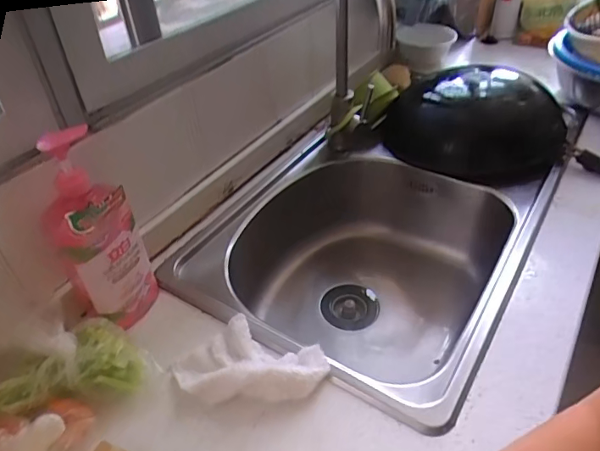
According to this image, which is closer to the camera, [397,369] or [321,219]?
[397,369]

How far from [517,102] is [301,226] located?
488 mm

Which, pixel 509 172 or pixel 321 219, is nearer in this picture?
pixel 509 172

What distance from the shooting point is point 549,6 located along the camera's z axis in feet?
3.406

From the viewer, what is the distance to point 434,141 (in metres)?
0.946

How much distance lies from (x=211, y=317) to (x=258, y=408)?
151 mm

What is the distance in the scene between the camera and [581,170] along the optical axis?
832 mm

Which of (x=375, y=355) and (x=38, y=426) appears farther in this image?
(x=375, y=355)

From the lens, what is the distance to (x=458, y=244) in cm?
94.7

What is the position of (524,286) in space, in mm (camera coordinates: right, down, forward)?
(311, 85, 661)

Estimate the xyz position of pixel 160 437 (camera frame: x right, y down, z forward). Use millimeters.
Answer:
(-152, 232, 520)

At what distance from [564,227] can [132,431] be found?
670 mm

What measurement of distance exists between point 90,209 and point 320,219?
571mm

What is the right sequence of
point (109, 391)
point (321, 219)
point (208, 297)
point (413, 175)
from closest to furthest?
point (109, 391), point (208, 297), point (413, 175), point (321, 219)

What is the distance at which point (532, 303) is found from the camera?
64.1 cm

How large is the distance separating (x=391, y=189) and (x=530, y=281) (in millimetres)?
345

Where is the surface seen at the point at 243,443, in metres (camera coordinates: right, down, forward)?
(-0.060, 0.234, 0.511)

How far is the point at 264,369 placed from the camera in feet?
1.788

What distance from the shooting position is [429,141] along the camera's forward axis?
95.3cm

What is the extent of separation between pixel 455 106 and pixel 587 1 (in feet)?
1.141

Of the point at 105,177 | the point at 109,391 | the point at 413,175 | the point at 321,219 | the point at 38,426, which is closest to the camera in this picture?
the point at 38,426

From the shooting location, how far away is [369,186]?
0.960m

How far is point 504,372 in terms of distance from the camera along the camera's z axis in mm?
560
